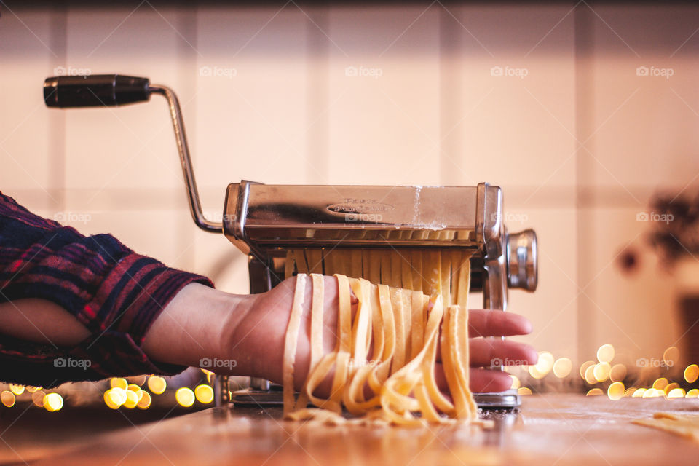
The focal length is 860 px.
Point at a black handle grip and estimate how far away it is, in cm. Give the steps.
Pixel: (95, 90)
Edges: (44, 92), (148, 89)
Size in pixels = √((148 - 44)² + (92 - 89)²) = 104 px
Actual size ≈ 7.7 cm
Distance = focal length × actual size / size in pixels = 860 × 7.7 / 104 = 63.7 cm
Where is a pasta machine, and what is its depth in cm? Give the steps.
Pixel: (335, 220)
Edges: (44, 96), (535, 285)
Size in pixels = √((535 - 44)² + (285 - 96)²) = 526 px
Actual size ≈ 33.0 cm
Distance = focal length × actual size / size in pixels = 860 × 33.0 / 526 = 54.0 cm
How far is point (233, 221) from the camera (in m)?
0.533
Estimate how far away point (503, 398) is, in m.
0.544
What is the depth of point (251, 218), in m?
0.535
